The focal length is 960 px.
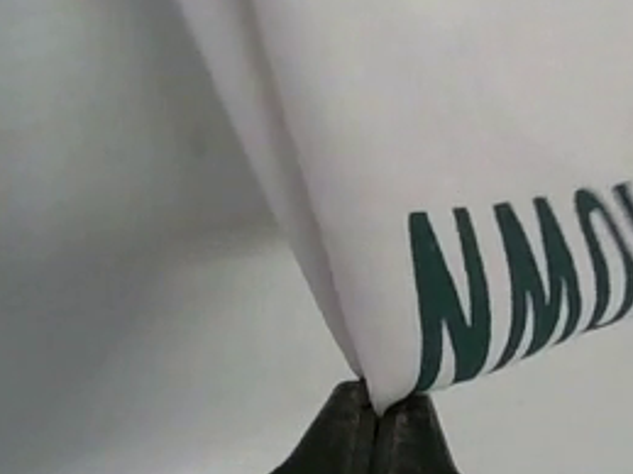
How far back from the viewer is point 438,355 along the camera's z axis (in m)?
0.14

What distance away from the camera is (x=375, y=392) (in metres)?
0.14

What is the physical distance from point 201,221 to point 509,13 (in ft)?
0.26

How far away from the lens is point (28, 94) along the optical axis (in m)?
0.19

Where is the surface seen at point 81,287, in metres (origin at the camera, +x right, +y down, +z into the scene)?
(-0.050, 0.011, 0.211)

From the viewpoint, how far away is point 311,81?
0.16 meters

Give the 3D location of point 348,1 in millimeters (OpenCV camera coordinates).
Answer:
(6, -40, 168)

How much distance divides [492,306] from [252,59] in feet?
0.18

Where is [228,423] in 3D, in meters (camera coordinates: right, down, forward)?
(-0.022, 0.048, 0.247)

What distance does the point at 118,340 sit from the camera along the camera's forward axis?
22.1 centimetres

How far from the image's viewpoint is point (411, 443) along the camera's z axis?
0.11 meters

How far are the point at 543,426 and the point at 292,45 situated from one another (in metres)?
0.19

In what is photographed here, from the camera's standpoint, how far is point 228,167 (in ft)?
0.69

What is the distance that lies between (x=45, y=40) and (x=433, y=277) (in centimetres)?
8.6

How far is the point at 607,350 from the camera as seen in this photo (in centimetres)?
29.9

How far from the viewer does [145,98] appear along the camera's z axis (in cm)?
19.6
